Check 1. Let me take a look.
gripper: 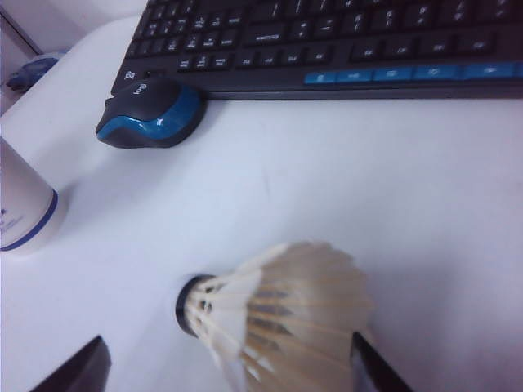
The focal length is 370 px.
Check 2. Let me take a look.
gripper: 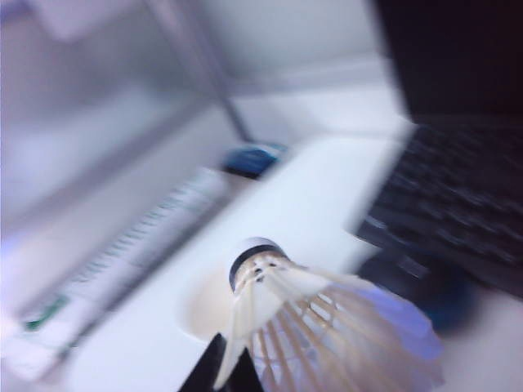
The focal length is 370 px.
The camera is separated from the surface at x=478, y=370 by 23.1 centimetres.
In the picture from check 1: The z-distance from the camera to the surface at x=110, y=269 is 22.4 centimetres.
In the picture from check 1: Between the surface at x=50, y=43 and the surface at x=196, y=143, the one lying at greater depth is the surface at x=50, y=43.
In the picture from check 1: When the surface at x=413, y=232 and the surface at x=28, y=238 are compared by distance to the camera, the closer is the surface at x=413, y=232.
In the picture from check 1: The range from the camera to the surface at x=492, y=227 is 15.2 centimetres.
